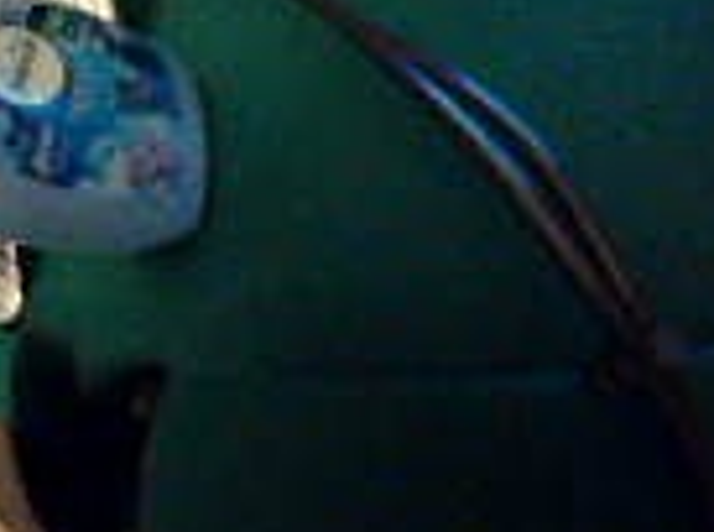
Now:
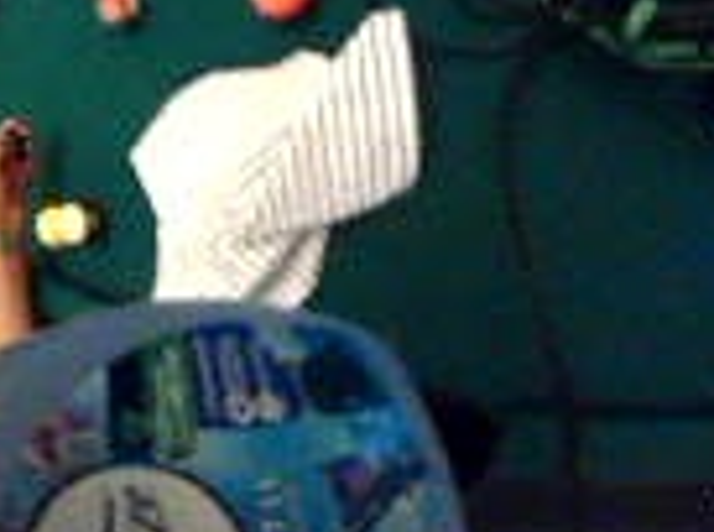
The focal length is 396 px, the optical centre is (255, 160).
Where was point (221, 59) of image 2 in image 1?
hidden
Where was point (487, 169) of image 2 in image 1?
out of view
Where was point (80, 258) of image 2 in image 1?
out of view
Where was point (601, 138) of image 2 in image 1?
out of view
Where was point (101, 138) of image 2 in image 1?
out of view
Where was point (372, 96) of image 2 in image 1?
out of view
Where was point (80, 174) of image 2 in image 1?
out of view
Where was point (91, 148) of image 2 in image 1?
out of view
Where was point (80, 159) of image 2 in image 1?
out of view
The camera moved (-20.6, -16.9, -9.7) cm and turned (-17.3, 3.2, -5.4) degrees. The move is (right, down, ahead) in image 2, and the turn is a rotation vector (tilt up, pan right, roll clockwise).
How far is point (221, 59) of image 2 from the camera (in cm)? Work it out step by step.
In image 1: hidden, so can't triangulate
Depth by eye ≈ 42.5 cm
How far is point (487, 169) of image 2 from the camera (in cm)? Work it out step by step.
In image 1: out of view, so can't triangulate
Depth by eye ≈ 27.8 cm
